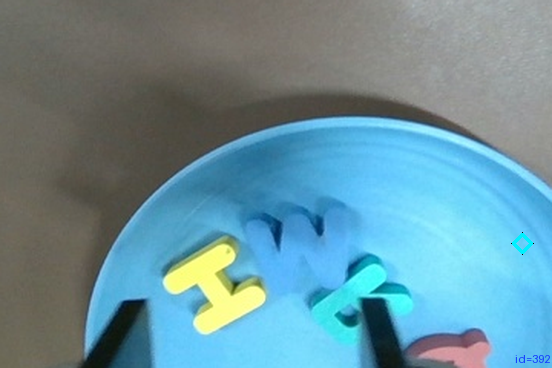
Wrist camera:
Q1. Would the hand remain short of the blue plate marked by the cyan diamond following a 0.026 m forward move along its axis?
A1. Yes.

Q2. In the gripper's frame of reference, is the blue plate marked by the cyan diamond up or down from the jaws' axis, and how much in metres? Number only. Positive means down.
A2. -0.003

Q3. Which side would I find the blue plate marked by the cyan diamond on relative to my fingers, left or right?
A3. right

